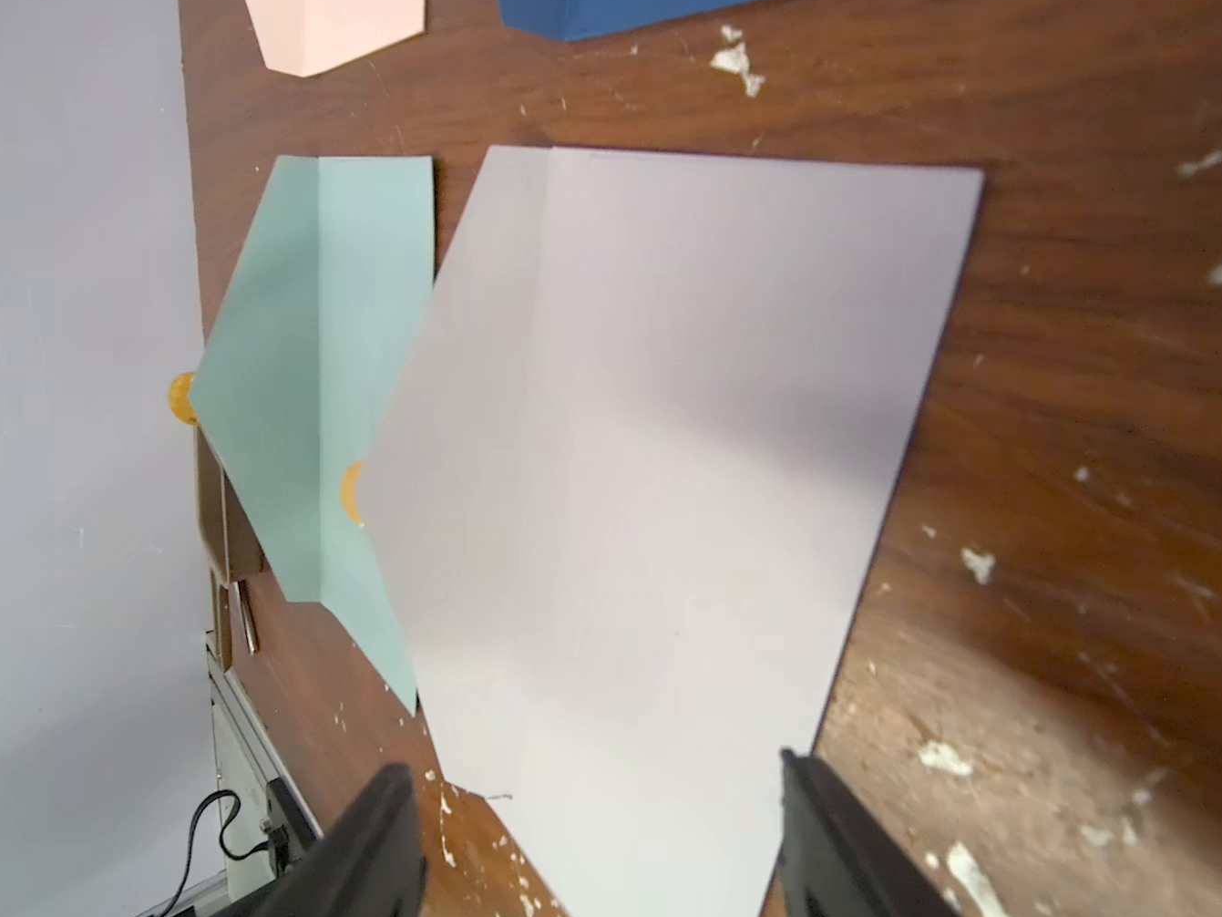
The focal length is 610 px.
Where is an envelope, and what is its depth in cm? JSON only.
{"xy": [644, 436], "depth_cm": 16.9}
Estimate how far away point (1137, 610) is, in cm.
9.7
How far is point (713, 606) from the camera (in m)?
0.156
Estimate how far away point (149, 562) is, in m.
0.563
